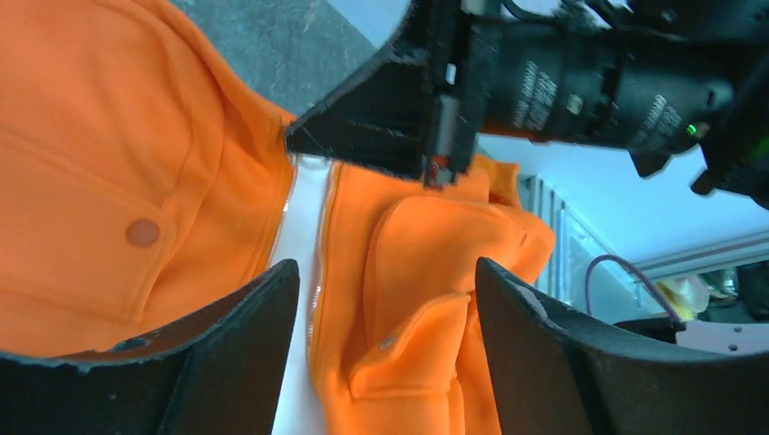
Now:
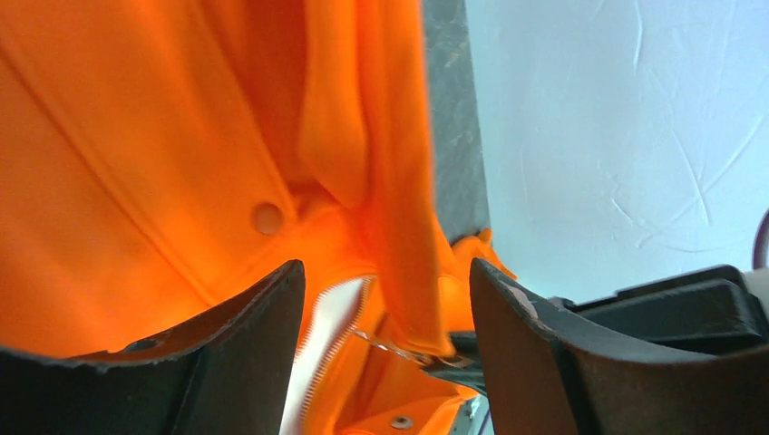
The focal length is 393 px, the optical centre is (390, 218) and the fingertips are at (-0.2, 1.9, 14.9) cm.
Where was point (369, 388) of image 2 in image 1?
[367, 325]
